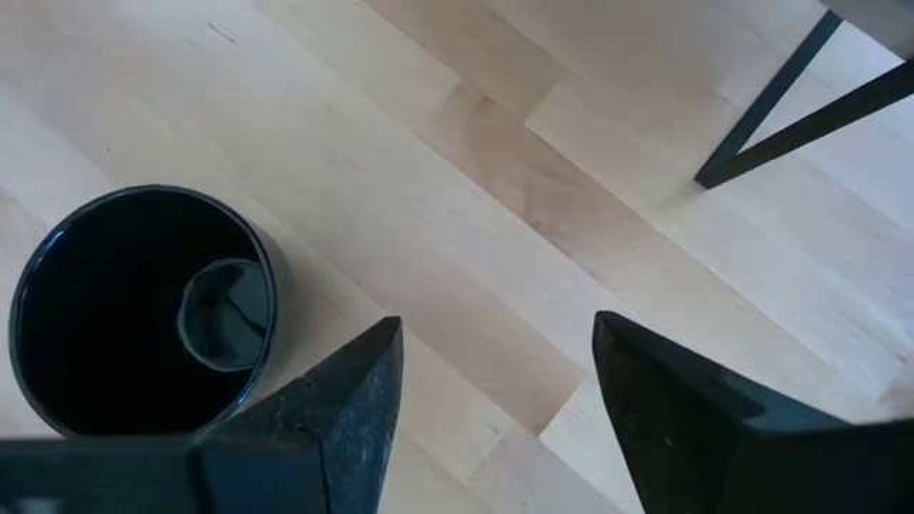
sideways move needed to align with the black mug? 6.9 inches to the left
would 7 inches of forward travel leave the gripper short of the black mug
Write 1 for yes and 0 for no. 0
